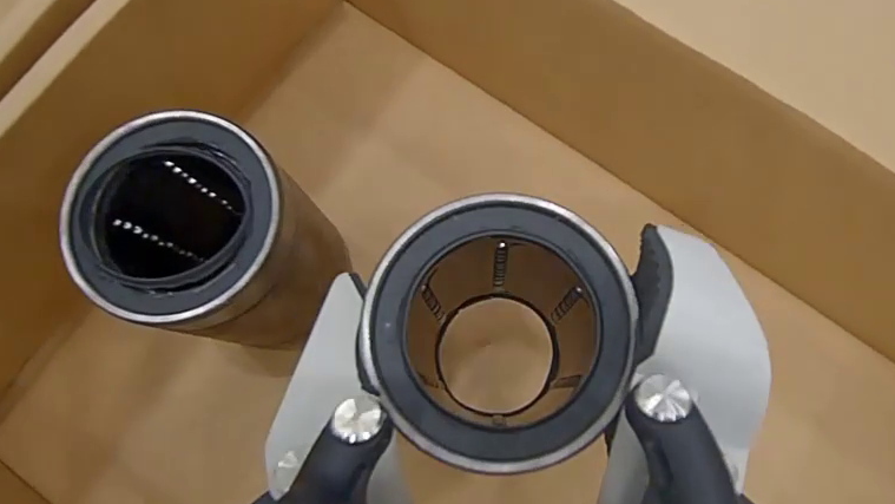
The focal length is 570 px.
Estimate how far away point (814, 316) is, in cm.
20.2
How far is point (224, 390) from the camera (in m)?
0.188
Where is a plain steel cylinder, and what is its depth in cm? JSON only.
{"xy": [183, 228], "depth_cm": 15.0}
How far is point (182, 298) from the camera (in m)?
0.126
